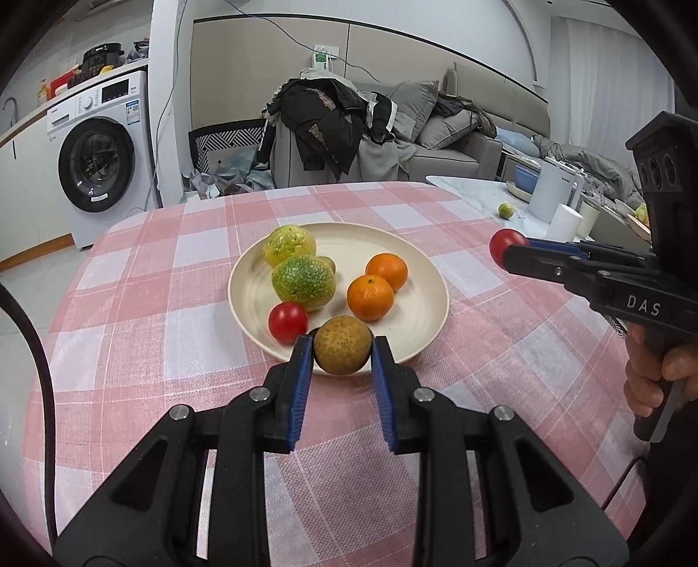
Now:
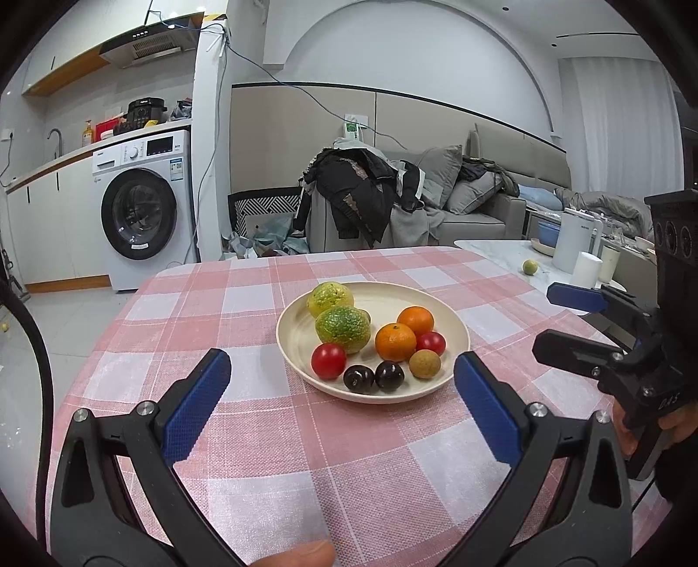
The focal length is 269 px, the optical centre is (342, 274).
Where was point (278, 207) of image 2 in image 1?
[241, 141]
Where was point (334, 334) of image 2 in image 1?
[293, 291]
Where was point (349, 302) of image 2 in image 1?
[310, 248]
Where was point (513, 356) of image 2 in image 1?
[493, 313]
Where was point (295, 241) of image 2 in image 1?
[258, 174]
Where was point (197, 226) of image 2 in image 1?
[157, 168]
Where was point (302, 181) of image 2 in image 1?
[266, 113]
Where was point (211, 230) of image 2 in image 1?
[171, 170]
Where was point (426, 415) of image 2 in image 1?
hidden
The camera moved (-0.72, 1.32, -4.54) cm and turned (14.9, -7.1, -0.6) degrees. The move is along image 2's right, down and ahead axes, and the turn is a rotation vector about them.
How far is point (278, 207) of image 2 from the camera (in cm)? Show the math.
In image 1: (241, 141)
Lens distortion: too large to triangulate
Depth by eye ~ 203.0 cm
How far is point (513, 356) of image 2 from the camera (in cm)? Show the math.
In image 1: (493, 313)
Lens distortion: too large to triangulate
Depth by eye ~ 28.6 cm
